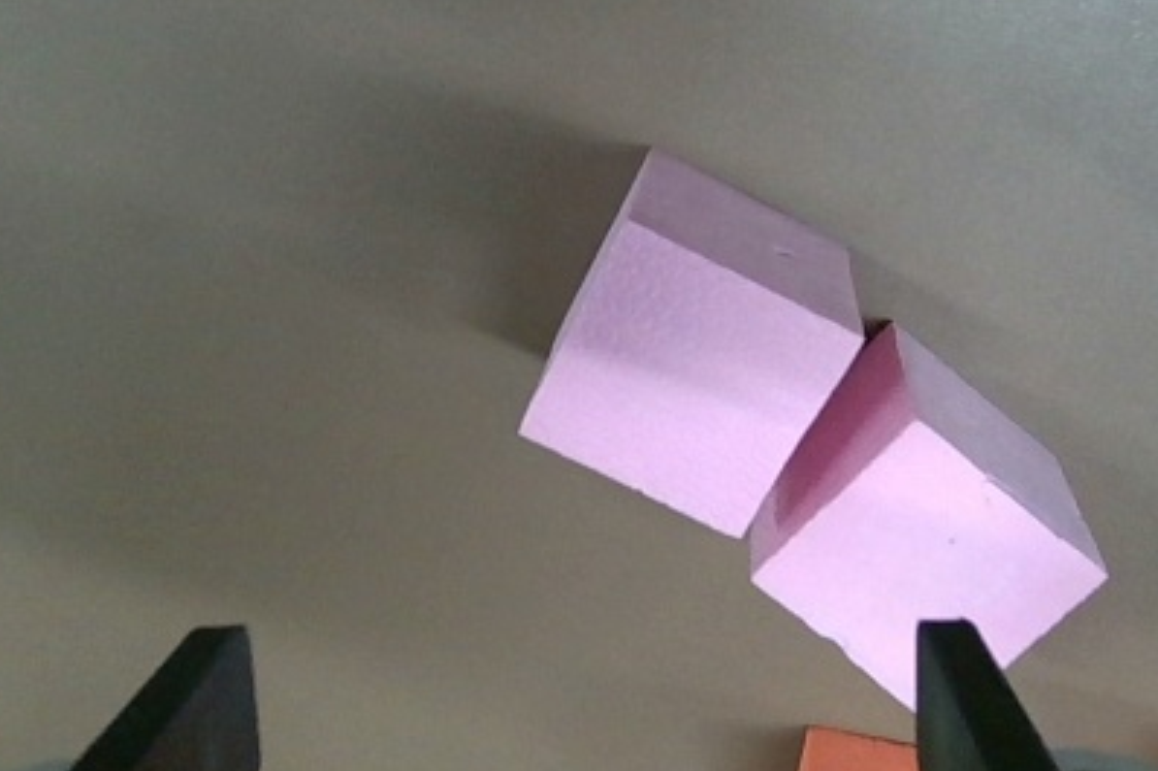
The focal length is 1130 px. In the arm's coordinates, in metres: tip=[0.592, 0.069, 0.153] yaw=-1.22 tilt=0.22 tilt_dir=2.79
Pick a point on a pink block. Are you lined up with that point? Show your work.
Pink block: at (708, 338)
Where the gripper would land: (666, 377)
Gap right in the picture ~ 0.010 m
Gap up in the picture ~ 0.009 m
Picture right, in the arm's axes = (cos(yaw), sin(yaw)) = (cos(-1.22), sin(-1.22)) = (0.344, -0.939)
Picture up, in the arm's axes = (-sin(yaw), cos(yaw)) = (0.939, 0.344)
Move = gap right * picture right + gap up * picture up = 0.010 * (0.344, -0.939) + 0.009 * (0.939, 0.344) = (0.012, -0.006) m
Target = tip + move = (0.592, 0.069) + (0.012, -0.006) = (0.604, 0.063) m
Distance to move = sqrt(0.012**2 + (-0.006)**2) = 0.013 m
Lined up (within 0.02 m)? 0.013 < 0.02, so yes
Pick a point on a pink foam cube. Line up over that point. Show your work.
Pink foam cube: at (917, 507)
Where the gripper would land: (666, 377)
Gap right in the picture ~ 0.058 m
Gap up in the picture ~ -0.033 m
Picture right, in the arm's axes = (cos(yaw), sin(yaw)) = (cos(-1.22), sin(-1.22)) = (0.344, -0.939)
Picture up, in the arm's axes = (-sin(yaw), cos(yaw)) = (0.939, 0.344)
Move = gap right * picture right + gap up * picture up = 0.058 * (0.344, -0.939) + (-0.033) * (0.939, 0.344) = (-0.011, -0.066) m
Target = tip + move = (0.592, 0.069) + (-0.011, -0.066) = (0.581, 0.003) m
Distance to move = sqrt((-0.011)**2 + (-0.066)**2) = 0.067 m
Already lined up (within 0.02 m)? 0.067 >= 0.02, so no
